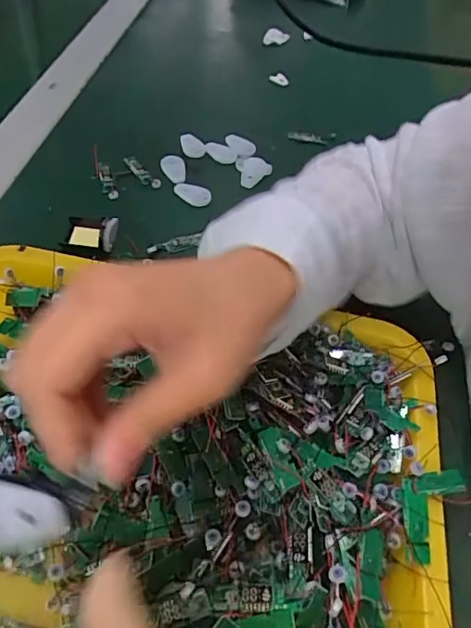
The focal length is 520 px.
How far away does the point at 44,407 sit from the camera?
164 millimetres

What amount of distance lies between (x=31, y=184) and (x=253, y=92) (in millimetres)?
443

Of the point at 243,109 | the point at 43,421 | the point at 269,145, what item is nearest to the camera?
the point at 43,421

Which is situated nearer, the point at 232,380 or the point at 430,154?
the point at 232,380

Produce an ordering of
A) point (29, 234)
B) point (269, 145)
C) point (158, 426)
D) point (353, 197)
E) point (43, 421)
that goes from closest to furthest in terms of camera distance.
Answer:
point (43, 421), point (158, 426), point (353, 197), point (29, 234), point (269, 145)

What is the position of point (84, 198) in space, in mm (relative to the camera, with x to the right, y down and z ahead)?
(-131, -100, 448)

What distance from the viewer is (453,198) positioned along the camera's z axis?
291 mm

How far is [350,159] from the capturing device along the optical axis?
13.56 inches

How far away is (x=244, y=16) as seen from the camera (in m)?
0.707

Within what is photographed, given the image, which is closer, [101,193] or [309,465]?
[309,465]

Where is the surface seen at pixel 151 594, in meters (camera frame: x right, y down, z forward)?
(-0.043, 0.142, 0.264)

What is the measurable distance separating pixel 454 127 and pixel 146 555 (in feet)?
0.930

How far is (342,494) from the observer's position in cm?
27.3

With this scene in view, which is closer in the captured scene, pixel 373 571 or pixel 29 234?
pixel 373 571

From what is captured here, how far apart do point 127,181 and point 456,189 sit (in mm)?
300

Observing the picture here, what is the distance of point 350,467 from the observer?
28.6cm

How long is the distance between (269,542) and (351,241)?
177 millimetres

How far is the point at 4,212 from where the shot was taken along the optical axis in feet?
1.391

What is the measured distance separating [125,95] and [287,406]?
54.5 centimetres

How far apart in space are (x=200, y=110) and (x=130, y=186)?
1.152 feet

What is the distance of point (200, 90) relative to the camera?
29.22 inches

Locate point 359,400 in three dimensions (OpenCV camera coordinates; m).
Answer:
(0.075, 0.052, 0.315)

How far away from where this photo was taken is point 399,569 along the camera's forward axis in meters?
0.278
